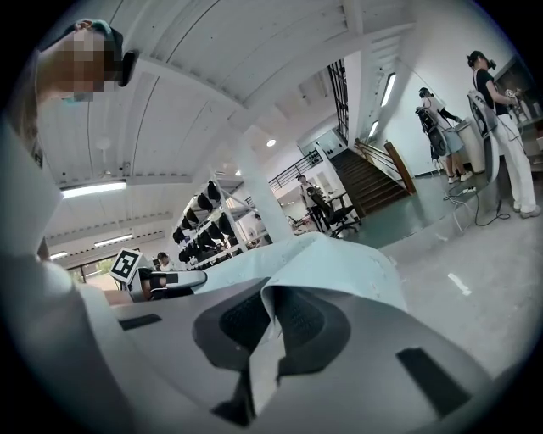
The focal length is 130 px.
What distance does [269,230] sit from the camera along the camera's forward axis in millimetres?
1678

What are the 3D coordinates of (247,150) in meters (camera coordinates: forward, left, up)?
(1.793, 0.418, 0.986)

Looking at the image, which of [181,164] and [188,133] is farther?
[181,164]

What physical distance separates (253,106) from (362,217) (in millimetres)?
3142

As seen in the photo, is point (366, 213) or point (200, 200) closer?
point (200, 200)

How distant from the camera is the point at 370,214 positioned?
2631mm

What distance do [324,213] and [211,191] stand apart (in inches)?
78.10

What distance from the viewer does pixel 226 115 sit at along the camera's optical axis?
1.690 meters

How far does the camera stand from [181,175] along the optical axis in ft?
7.990

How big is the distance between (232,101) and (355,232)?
2.839 m

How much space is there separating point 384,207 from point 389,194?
19.57 inches

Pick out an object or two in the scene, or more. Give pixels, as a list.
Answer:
- tablecloth [331, 258]

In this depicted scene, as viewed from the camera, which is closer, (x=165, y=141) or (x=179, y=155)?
(x=165, y=141)

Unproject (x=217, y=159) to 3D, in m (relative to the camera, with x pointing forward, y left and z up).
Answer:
(2.270, 1.119, 1.094)

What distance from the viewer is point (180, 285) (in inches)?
7.12

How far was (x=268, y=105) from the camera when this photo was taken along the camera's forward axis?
1539 mm

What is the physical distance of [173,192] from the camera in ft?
9.254

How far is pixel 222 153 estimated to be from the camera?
2184mm
